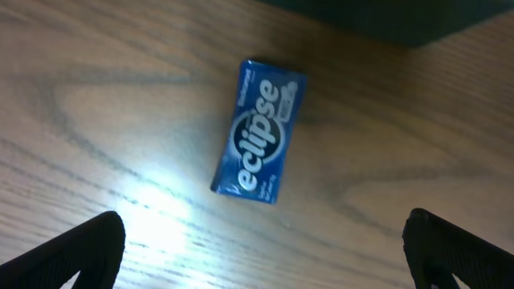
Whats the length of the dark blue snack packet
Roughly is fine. approximately 0.08 meters
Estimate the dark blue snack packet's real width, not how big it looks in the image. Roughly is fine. approximately 0.03 meters
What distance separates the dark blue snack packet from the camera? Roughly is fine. approximately 0.16 meters
